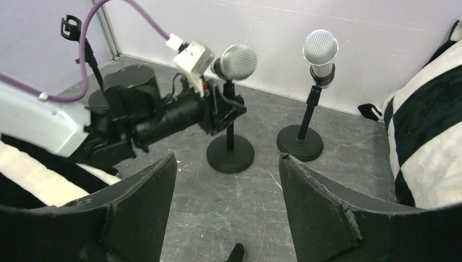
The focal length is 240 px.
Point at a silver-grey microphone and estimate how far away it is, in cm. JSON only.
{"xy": [321, 45], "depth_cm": 32.5}
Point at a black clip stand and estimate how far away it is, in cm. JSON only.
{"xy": [230, 149], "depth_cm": 53.9}
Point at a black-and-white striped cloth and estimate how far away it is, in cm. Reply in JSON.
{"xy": [419, 113], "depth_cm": 41.6}
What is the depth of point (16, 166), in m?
0.50
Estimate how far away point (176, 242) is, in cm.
41.6
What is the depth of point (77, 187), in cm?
45.2
